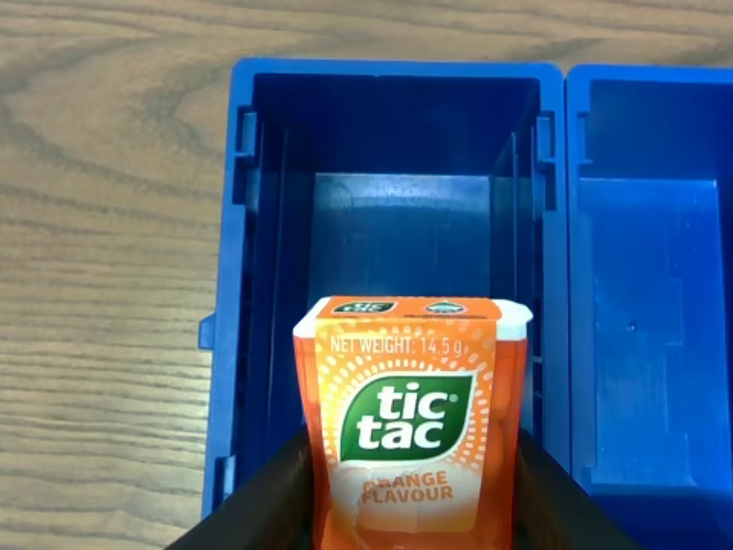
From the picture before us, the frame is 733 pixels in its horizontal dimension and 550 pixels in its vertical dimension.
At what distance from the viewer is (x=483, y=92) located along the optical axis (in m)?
0.15

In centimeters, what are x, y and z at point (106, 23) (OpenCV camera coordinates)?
(-12.5, -12.1, 24.7)

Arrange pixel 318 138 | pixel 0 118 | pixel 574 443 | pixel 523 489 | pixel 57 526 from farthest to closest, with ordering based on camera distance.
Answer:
pixel 0 118
pixel 57 526
pixel 318 138
pixel 574 443
pixel 523 489

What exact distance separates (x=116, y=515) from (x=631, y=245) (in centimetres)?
24.8

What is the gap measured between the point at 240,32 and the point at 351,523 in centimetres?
23.2

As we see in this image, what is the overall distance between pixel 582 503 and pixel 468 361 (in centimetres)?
2.4

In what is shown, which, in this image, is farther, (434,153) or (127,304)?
(127,304)

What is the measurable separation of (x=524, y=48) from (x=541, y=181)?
0.12 m

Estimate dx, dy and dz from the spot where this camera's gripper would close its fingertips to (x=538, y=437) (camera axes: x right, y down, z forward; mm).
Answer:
(38, 7, 33)

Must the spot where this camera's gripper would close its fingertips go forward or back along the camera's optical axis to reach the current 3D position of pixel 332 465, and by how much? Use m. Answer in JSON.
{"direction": "back", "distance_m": 0.019}

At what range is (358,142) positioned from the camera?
0.628 feet

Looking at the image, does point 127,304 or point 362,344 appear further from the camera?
point 127,304

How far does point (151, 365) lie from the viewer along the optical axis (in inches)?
8.76

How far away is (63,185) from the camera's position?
0.24 metres

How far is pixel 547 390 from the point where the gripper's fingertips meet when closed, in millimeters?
51

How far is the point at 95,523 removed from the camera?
0.22 m

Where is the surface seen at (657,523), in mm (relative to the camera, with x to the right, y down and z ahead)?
(111, 95, 180)

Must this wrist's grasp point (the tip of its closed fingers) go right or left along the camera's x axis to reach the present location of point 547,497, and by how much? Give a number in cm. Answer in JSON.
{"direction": "right", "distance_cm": 1.7}

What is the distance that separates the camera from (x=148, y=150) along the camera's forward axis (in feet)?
0.78

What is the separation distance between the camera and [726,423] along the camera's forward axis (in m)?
0.19

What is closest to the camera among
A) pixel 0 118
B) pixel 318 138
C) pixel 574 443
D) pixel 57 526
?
pixel 574 443

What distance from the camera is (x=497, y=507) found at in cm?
6.7

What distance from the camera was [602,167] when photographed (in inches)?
7.84

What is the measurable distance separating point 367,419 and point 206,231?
0.17 m

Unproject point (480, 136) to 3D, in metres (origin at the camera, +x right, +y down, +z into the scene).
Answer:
(0.042, -0.051, 0.181)

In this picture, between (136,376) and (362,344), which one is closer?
(362,344)

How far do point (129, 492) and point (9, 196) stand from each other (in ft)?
0.48
